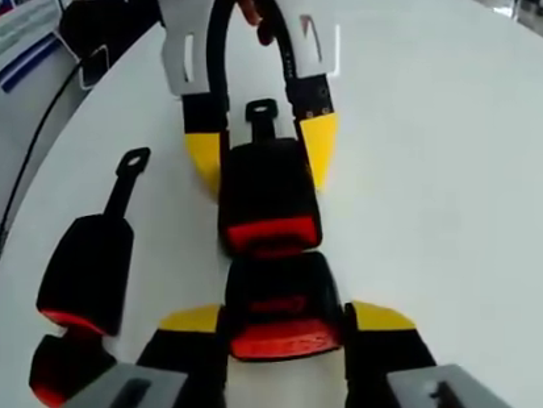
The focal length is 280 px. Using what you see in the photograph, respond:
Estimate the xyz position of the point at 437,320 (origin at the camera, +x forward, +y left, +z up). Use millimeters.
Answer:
(115, -84, -62)

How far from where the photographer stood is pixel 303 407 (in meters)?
0.101

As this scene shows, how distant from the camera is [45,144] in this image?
1440 millimetres

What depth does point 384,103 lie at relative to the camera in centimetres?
22.9

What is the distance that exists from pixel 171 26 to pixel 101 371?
18.2cm

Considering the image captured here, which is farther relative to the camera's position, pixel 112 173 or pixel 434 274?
pixel 112 173

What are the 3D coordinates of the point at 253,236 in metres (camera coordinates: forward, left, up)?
(0.133, 0.009, -0.016)

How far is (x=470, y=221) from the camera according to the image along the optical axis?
0.145 metres

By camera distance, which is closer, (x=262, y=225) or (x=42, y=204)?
(x=262, y=225)

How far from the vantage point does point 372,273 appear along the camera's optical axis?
0.138 metres

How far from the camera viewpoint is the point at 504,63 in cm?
28.6

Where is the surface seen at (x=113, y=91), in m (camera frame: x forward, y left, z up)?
(0.328, 0.229, 0.156)

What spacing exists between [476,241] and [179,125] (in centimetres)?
25.6

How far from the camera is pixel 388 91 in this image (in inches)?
9.52

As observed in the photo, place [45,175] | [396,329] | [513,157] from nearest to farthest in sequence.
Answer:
[396,329] < [513,157] < [45,175]

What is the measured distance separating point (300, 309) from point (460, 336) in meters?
0.089

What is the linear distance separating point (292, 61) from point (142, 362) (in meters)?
0.148

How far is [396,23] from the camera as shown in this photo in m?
0.392

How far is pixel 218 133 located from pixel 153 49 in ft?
1.351

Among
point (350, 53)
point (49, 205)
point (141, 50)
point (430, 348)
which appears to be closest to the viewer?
point (430, 348)

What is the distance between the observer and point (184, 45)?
0.413 feet

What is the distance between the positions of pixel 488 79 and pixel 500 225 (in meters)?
0.247

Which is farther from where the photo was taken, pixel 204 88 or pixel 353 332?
pixel 204 88
